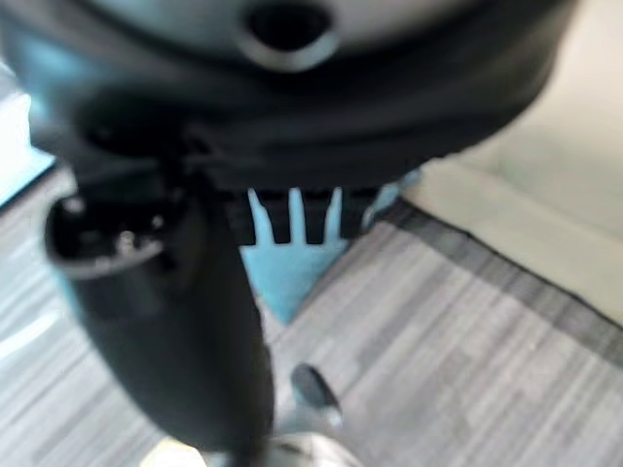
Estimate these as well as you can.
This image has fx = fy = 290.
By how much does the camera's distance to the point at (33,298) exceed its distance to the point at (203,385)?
81.3 centimeters
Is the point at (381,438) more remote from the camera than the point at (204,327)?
Yes
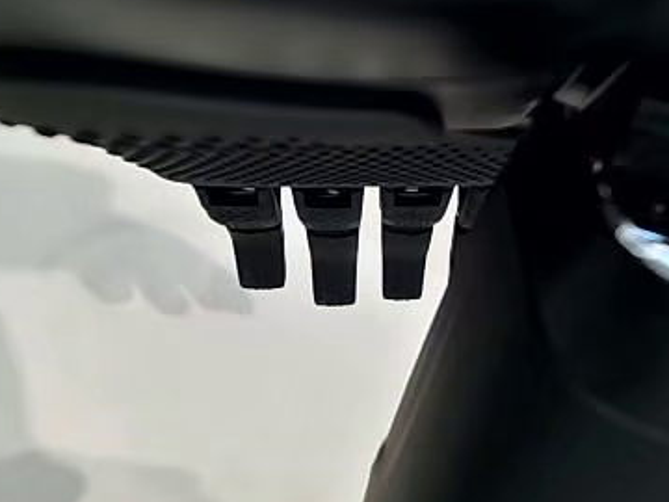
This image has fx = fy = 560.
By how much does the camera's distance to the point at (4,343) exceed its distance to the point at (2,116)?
18.8 centimeters
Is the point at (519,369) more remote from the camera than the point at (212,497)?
No
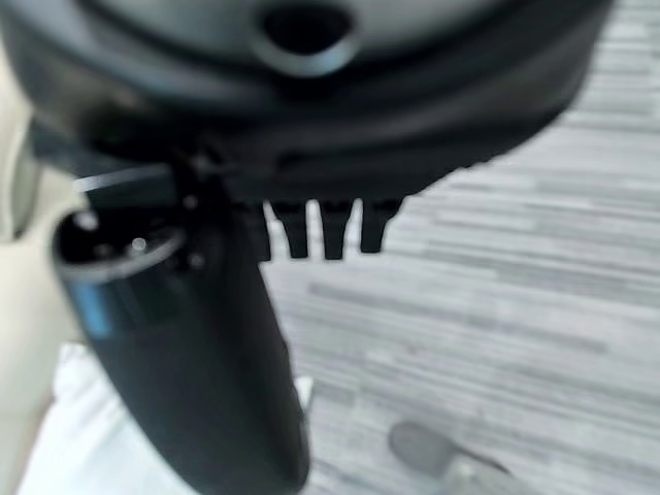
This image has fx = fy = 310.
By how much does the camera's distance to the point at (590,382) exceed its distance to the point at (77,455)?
11.0 centimeters
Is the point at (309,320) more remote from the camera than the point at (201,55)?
Yes
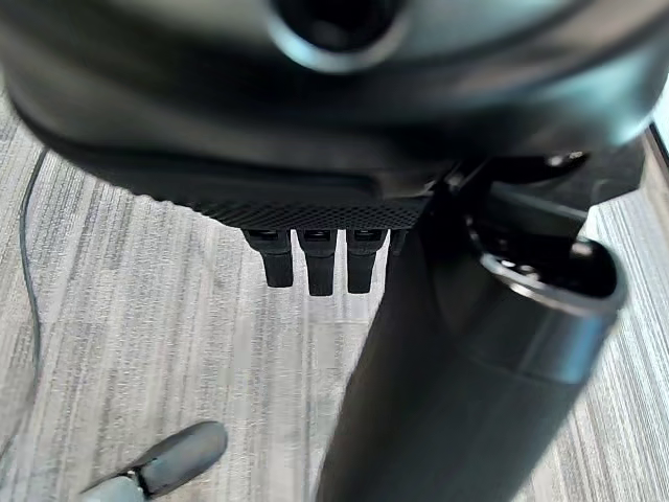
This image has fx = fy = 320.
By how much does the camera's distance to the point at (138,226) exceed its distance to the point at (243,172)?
58.0 centimeters
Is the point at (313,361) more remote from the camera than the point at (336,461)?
Yes
